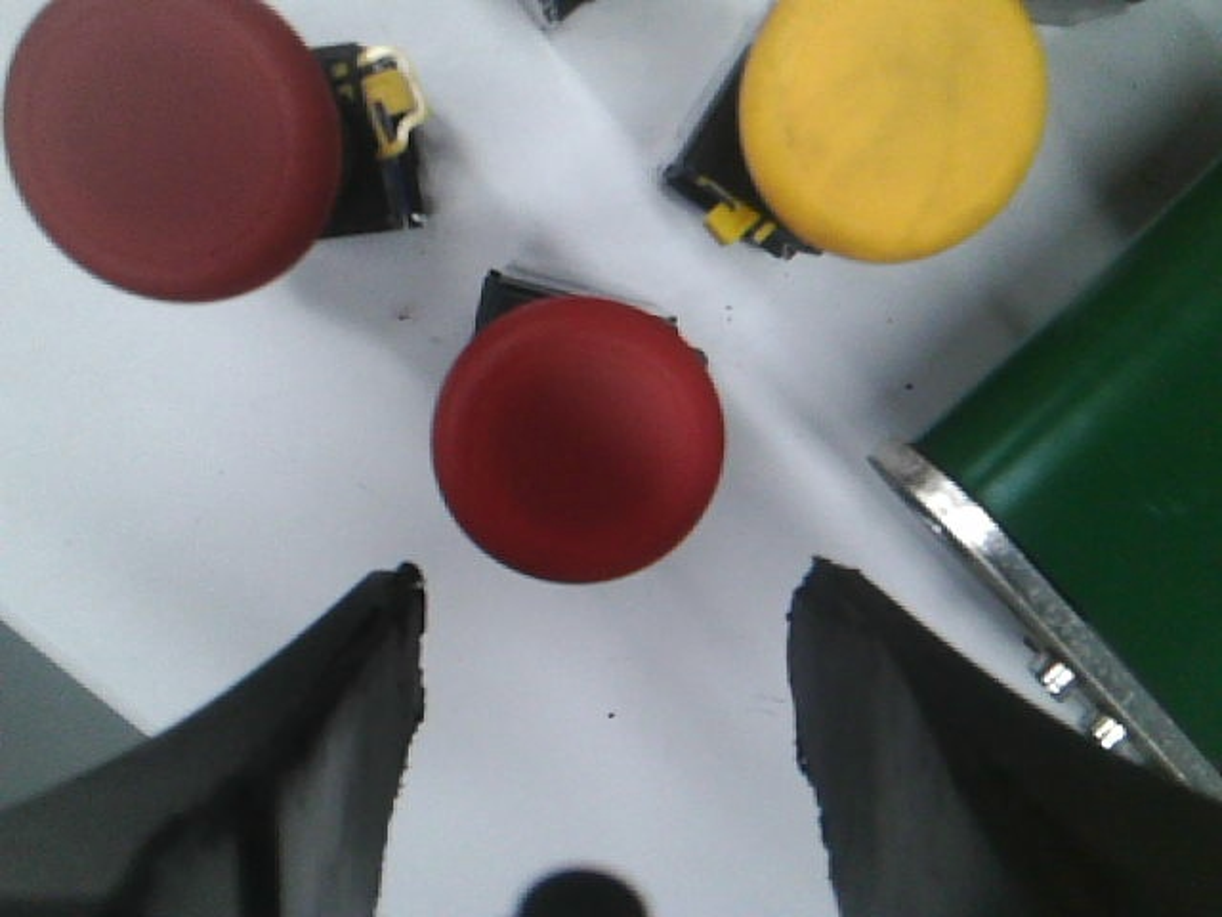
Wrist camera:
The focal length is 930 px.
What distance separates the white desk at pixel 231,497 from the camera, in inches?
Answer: I'd estimate 7.6in.
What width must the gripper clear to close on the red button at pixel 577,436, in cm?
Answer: About 3.8cm, judging by the image.
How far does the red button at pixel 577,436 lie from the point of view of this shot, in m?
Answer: The depth is 0.120m.
